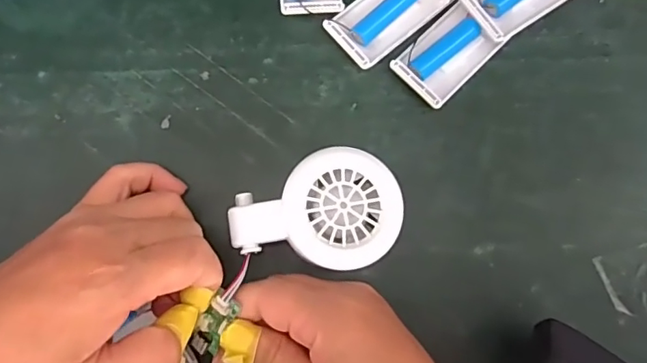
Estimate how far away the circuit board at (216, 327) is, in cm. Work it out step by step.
Opposite edges: (232, 298), (199, 355)
True span ≈ 3.2 cm
Span in pixels = √((232 - 199)² + (355 - 298)²) = 66 px
Focal length ≈ 510 px
Depth = focal length · true span / span in pixels = 510 · 3.2 / 66 = 24.7 cm
